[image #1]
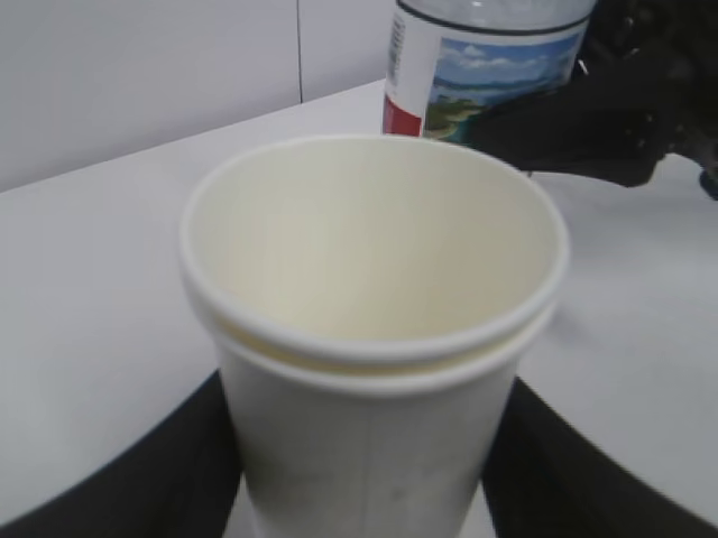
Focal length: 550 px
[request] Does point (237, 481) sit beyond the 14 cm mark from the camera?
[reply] No
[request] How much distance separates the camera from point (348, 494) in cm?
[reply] About 9.1 cm
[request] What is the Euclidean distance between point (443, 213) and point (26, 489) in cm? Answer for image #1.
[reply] About 17.7 cm
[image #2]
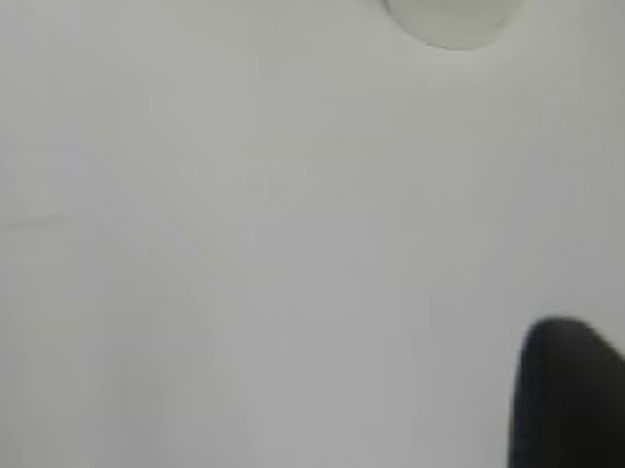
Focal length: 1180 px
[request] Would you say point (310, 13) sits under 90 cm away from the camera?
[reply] Yes
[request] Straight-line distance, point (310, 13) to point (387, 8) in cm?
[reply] About 3.1 cm
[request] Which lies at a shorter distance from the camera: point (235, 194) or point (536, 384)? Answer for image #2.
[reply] Point (536, 384)
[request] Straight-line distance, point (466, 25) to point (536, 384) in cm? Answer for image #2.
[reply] About 34.4 cm
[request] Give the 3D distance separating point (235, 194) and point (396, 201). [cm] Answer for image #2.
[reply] About 5.7 cm
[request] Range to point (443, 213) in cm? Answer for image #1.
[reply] About 11.8 cm
